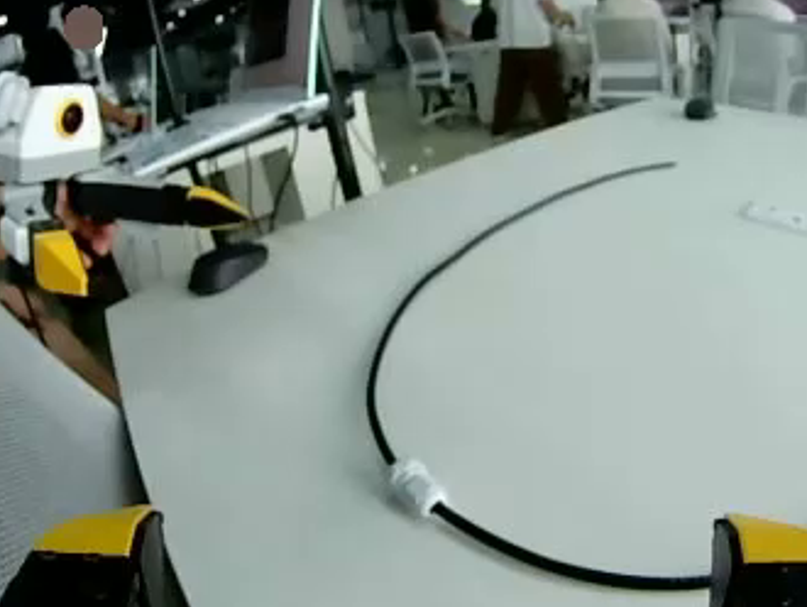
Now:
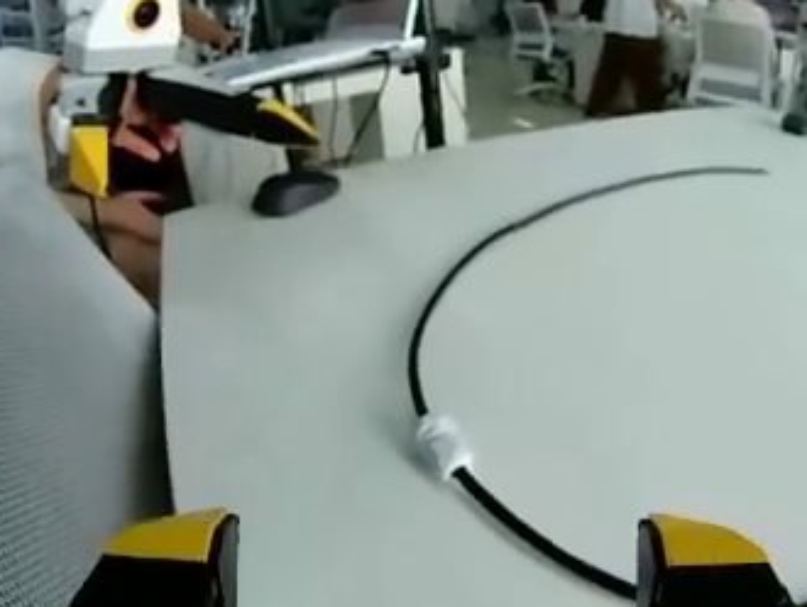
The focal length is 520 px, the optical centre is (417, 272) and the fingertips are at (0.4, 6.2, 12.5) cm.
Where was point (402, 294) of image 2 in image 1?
[349, 349]
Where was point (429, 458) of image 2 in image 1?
[405, 500]
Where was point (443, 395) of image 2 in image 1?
[407, 439]
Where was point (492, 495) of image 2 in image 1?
[473, 523]
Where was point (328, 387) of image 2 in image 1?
[297, 451]
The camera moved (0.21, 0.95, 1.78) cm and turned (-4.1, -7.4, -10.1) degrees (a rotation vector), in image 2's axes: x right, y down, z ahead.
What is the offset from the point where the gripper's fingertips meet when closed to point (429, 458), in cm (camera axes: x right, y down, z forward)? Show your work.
Same point in image 1: (405, 500)
Lens distortion: small
With the camera's turn undone = (405, 500) rotated by (4.1, 7.4, 10.1) degrees = (436, 458)
Parallax in x = 436 − 429 = 7 px, too small to triangulate
Estimated depth ≈ 23.4 cm
Right of the camera ≈ 0.6 cm
Down from the camera ≈ 8.7 cm
Offset = (right, down, depth) − fingertips = (0.6, 8.7, 23.4) − (0.4, 6.2, 12.5) = (0.2, 2.5, 10.9) cm
If I closed now, would that point be between the fingertips? no
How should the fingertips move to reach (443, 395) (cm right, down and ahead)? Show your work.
Same point in image 1: (407, 439)
Lens distortion: small
With the camera's turn undone = (407, 439) rotated by (4.1, 7.4, 10.1) degrees = (448, 401)
Parallax in y = 401 − 395 = 6 px, too small to triangulate
Estimated depth ≈ 27.5 cm
Right of the camera = (x − centre x) × depth / focal length = (443 − 417) × 27.5 / 520 = 1.4 cm
Down from the camera = (y − centre y) × depth / focal length = (395 − 272) × 27.5 / 520 = 6.5 cm
Offset = (right, down, depth) − fingertips = (1.4, 6.5, 27.5) − (0.4, 6.2, 12.5) = (1.0, 0.3, 15.0) cm
If I closed now, would that point be between the fingertips? no
